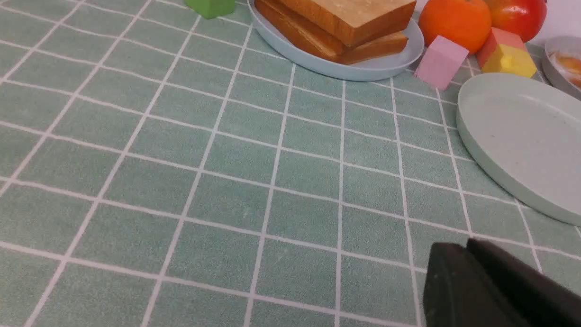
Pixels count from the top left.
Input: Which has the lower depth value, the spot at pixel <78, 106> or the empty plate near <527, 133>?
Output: The nearer one is the spot at pixel <78, 106>.
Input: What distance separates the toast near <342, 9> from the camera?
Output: The toast near <342, 9> sits about 38.7 centimeters away.
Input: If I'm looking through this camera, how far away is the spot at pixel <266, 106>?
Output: Roughly 37.0 centimeters.
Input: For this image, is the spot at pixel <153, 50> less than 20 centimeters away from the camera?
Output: No.
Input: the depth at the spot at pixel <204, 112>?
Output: It's roughly 34.6 centimeters from the lens.
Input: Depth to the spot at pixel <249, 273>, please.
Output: Looks like 24.9 centimeters.
